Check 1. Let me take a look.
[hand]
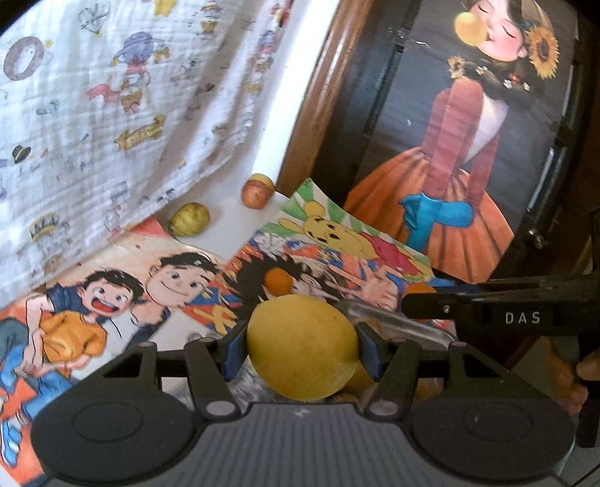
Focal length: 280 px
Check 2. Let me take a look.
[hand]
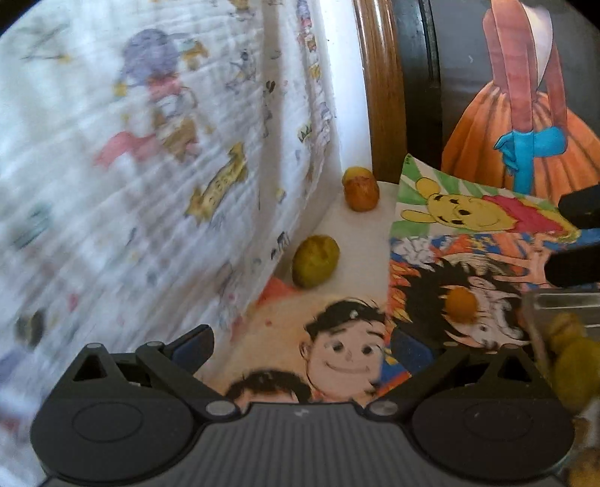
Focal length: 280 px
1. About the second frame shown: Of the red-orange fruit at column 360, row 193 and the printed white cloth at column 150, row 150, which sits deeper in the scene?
The red-orange fruit.
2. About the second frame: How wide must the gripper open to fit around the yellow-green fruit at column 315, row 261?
4.9 cm.
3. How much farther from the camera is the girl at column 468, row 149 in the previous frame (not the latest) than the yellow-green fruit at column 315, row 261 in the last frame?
39.0 cm.
